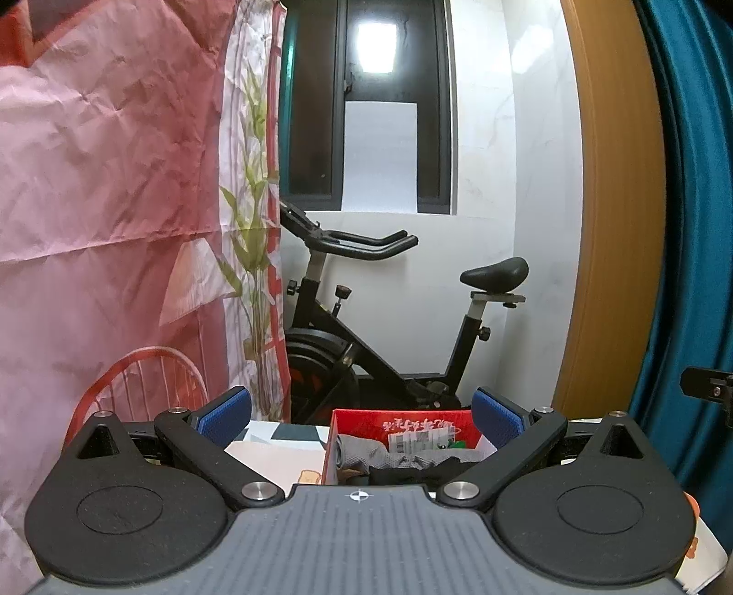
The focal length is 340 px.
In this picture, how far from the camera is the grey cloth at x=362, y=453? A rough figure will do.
About 21in.
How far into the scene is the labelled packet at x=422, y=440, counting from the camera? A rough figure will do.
About 24in.
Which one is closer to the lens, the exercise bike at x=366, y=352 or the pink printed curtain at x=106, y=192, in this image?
The pink printed curtain.
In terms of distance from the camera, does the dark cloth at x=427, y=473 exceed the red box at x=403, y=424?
No.
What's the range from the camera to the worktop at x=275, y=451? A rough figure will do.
About 26in.
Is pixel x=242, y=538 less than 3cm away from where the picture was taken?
No.
